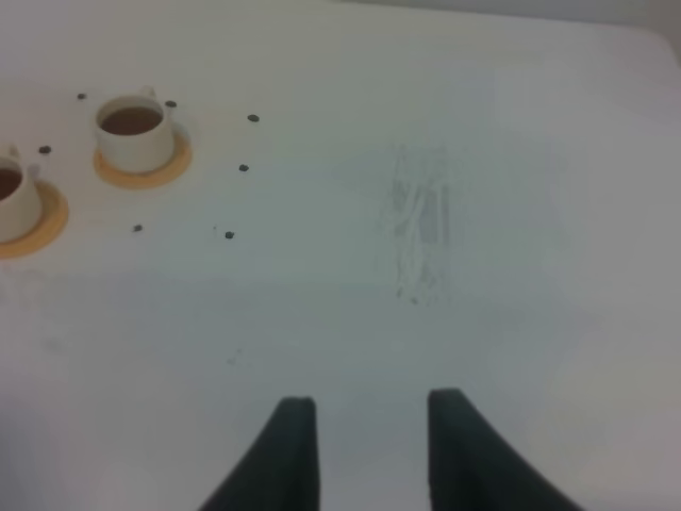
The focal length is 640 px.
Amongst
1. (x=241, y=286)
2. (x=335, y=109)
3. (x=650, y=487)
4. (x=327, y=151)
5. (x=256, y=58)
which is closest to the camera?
(x=650, y=487)

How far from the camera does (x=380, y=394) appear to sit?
1.192 ft

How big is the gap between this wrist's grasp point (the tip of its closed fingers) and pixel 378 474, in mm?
230

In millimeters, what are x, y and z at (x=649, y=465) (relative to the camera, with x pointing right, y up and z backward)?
(166, -109, -344)

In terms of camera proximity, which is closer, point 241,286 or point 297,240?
point 241,286

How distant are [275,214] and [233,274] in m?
0.059

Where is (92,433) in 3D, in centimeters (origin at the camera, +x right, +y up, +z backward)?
(-13.0, -9.2, -34.2)

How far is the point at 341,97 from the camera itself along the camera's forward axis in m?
0.535

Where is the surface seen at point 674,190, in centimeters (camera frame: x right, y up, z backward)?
(25.0, 5.2, -48.2)

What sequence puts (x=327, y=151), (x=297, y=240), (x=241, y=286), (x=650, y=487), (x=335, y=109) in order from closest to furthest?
(x=650, y=487) < (x=241, y=286) < (x=297, y=240) < (x=327, y=151) < (x=335, y=109)

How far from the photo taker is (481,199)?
46.6cm

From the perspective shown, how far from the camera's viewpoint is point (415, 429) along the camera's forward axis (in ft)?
1.153

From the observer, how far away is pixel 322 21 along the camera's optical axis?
1.994 feet

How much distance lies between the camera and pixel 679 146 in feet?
1.684

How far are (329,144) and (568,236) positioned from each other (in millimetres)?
189

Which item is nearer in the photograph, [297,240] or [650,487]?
[650,487]

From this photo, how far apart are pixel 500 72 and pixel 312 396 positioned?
35.4 centimetres

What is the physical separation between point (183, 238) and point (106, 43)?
9.67 inches

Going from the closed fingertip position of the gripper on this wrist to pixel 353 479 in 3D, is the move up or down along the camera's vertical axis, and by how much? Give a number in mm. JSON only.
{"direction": "down", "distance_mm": 83}

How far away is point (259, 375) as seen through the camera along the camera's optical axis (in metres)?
0.368

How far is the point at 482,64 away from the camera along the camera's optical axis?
0.574m

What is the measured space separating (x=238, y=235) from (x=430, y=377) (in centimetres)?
16.0

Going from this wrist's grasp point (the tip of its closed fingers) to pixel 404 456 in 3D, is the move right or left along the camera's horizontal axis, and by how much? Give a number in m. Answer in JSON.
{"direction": "right", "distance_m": 0.031}

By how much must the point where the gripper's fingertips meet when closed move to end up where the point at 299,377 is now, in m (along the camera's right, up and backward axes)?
(-0.027, -0.037, -0.248)

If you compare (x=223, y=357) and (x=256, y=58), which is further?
(x=256, y=58)

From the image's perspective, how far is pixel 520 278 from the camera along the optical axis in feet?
1.383

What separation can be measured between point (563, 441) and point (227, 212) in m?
0.258
